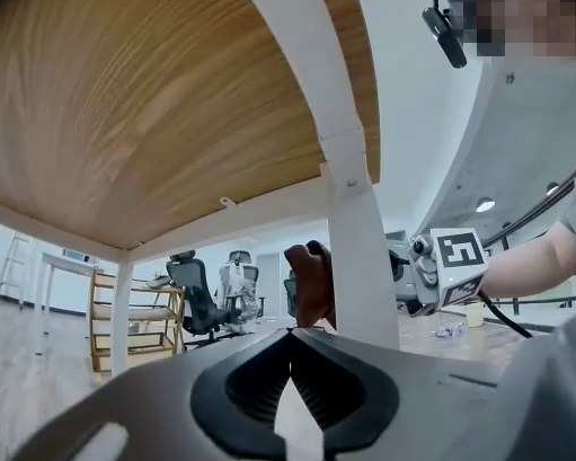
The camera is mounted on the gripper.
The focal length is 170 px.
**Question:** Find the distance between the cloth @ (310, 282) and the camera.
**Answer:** ~18.8 centimeters.

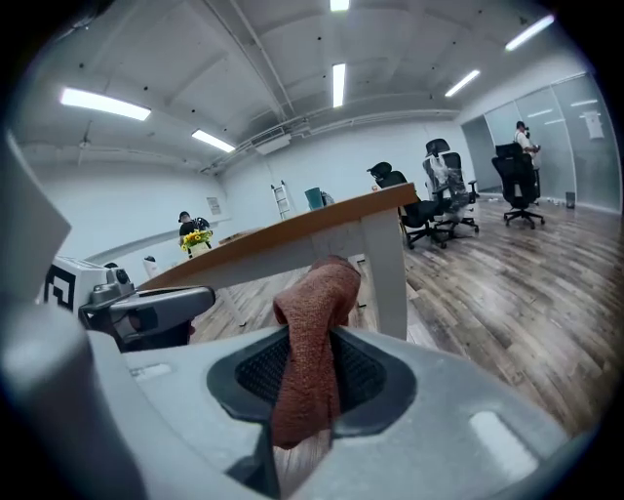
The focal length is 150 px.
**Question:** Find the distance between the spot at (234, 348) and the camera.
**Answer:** ~6.3 centimeters.

